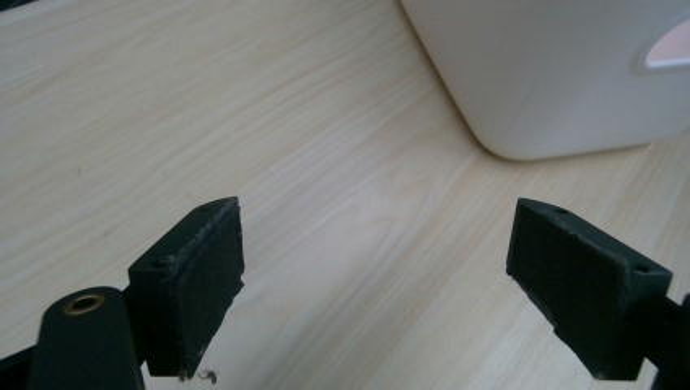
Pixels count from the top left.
Question: Is the surface at (18, 181) more remote from the camera than the surface at (375, 39)?
Answer: No.

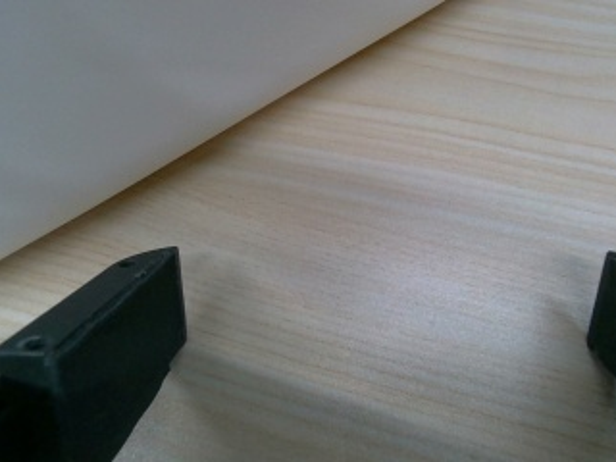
Question: Is the surface at (384, 162) more remote from the camera than the surface at (37, 93)?
Answer: Yes.

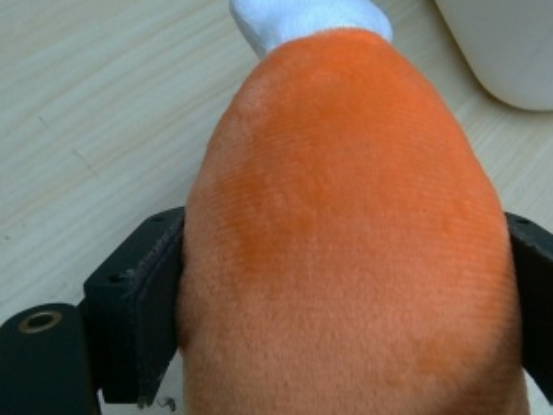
Question: Is the surface at (341, 103) more remote from the camera than the surface at (108, 227)?
Answer: No.

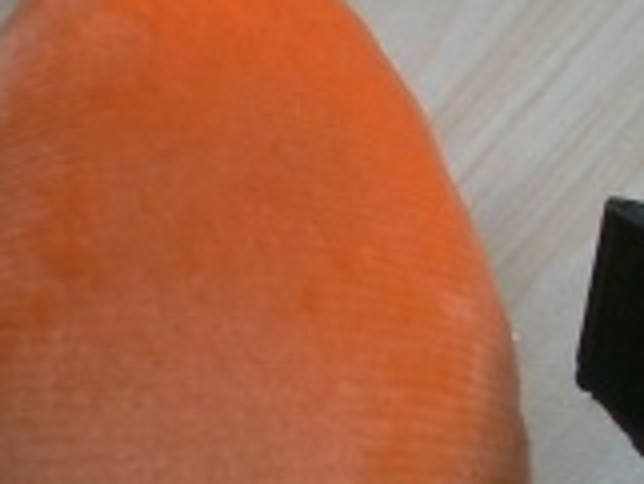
Question: Is the surface at (566, 310) more remote from the camera than the surface at (266, 410)?
Answer: Yes.

